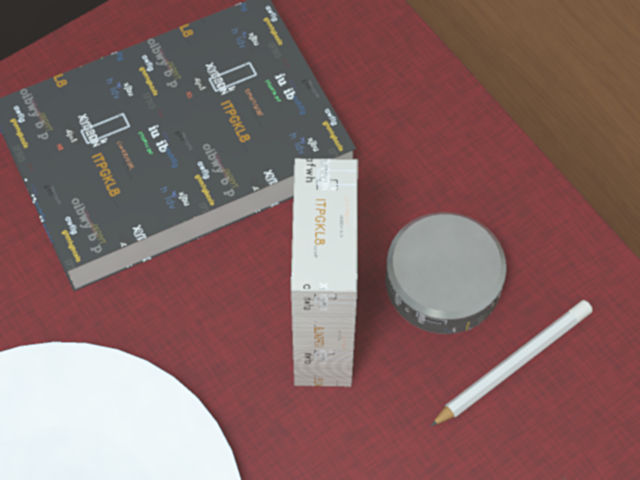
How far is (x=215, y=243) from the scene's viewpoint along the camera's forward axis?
110.3cm

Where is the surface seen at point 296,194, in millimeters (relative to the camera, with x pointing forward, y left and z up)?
(938, 15, 29)

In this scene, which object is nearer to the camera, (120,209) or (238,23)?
(120,209)

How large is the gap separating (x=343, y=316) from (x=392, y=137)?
0.243 metres

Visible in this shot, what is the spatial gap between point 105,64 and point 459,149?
10.96 inches

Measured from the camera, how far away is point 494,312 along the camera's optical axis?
1079mm

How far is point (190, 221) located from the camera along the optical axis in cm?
108.0

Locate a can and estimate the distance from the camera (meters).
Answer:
(445, 272), 1.054 meters

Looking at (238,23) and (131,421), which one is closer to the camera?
(131,421)

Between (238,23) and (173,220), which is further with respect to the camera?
(238,23)

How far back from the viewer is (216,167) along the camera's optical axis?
109.2cm

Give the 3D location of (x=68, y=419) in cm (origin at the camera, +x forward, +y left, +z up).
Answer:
(103.5, 17.5, -12.5)

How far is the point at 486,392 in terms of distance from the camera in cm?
104.5

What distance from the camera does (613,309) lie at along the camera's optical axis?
1080mm

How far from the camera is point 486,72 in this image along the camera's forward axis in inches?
76.11

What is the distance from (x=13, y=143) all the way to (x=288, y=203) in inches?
8.23

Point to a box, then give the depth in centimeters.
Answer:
(324, 271), 91.4 centimeters

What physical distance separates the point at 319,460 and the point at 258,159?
227 millimetres

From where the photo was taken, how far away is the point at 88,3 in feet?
4.820
